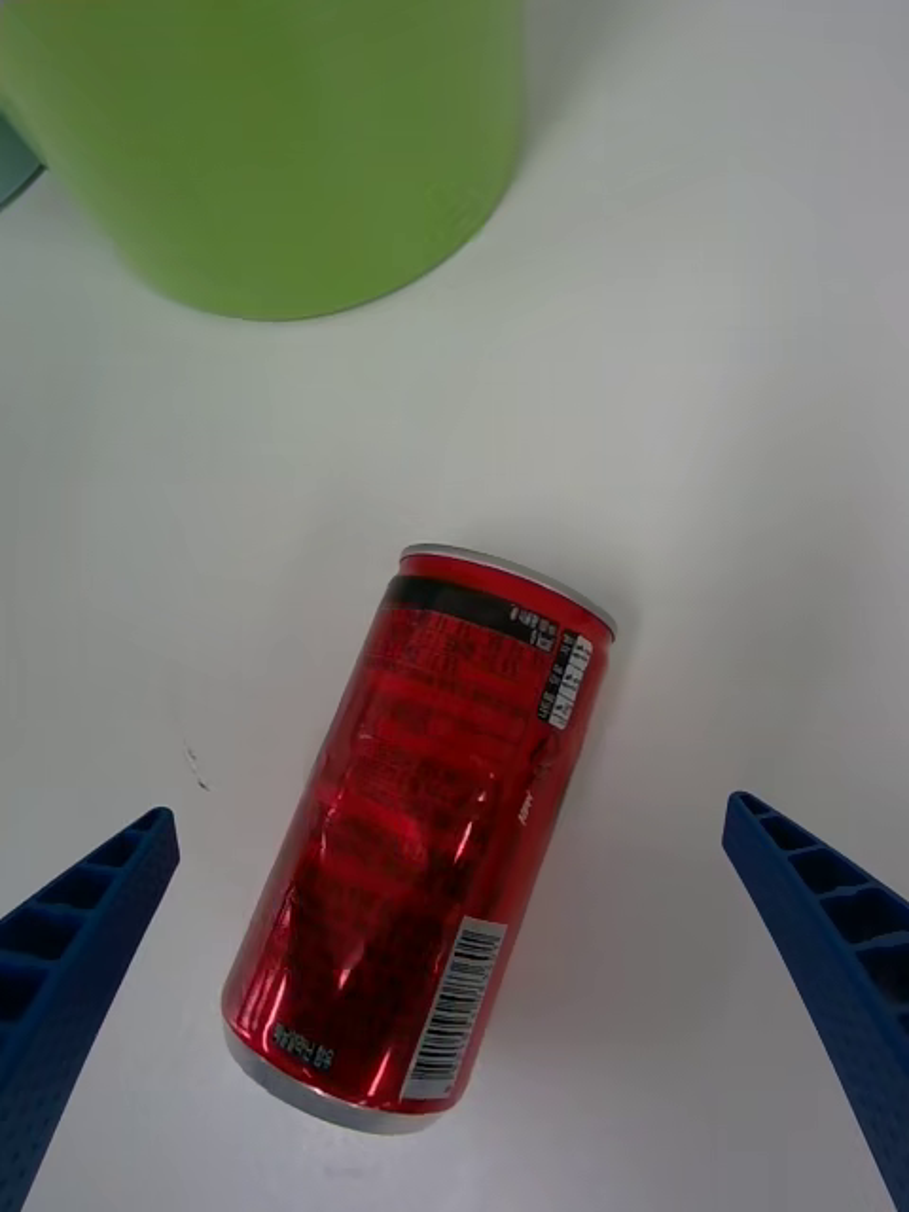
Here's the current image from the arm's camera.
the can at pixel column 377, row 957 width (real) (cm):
4.9
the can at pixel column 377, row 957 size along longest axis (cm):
10.5
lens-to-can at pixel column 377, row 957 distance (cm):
13.2
